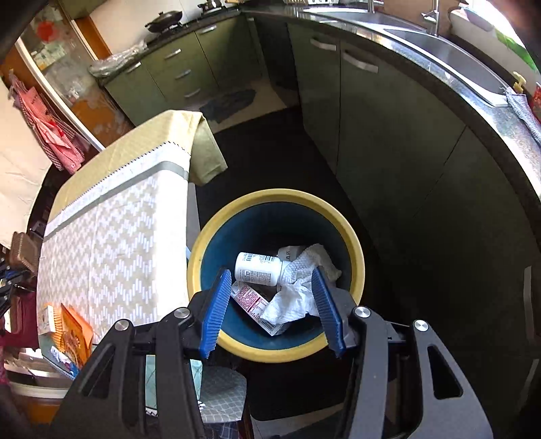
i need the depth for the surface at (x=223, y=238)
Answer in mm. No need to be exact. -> 312 millimeters
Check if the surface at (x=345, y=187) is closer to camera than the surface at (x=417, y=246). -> No
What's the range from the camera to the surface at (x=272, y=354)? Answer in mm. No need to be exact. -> 208 millimeters
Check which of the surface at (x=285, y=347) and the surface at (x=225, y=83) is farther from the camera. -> The surface at (x=225, y=83)
